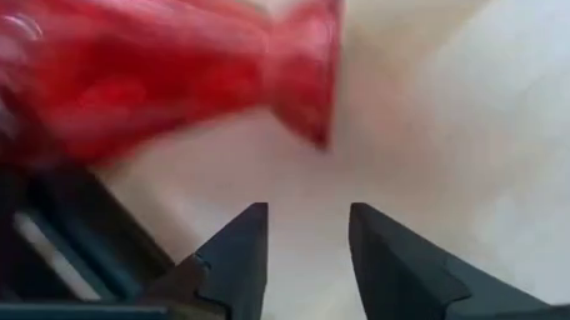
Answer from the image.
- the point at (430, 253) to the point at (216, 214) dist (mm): 90
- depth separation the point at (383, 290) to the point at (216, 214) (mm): 66
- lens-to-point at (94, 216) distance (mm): 146
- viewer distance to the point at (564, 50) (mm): 104
